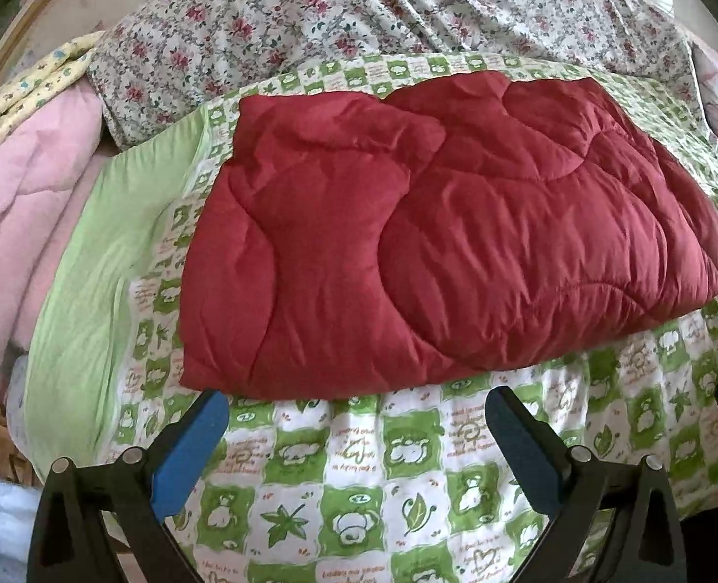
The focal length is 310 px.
What depth does the camera see the dark red quilted garment at (436, 235) at?
15.1 centimeters
depth of the green-and-white checked sheet at (352, 512)
14.2 centimeters
which of the point at (117, 229) and the point at (250, 92) does the camera see from farther away
the point at (250, 92)
Can you tell me whether the point at (541, 455) or the point at (247, 399) is closer to the camera?
the point at (541, 455)
The point at (397, 302) or the point at (231, 271): which one is nearer the camera?
the point at (397, 302)
